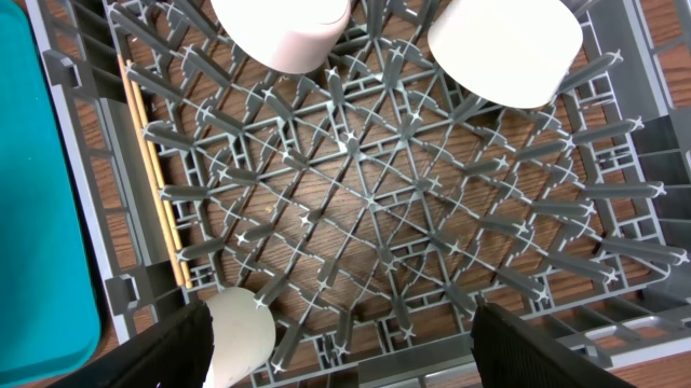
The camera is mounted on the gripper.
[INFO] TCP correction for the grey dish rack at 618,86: Right: 258 mm, then up: 26 mm
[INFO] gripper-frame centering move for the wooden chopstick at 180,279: Left: 162 mm, then down: 152 mm
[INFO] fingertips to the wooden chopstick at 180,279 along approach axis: 207 mm
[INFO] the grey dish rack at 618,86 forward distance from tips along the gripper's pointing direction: 270 mm
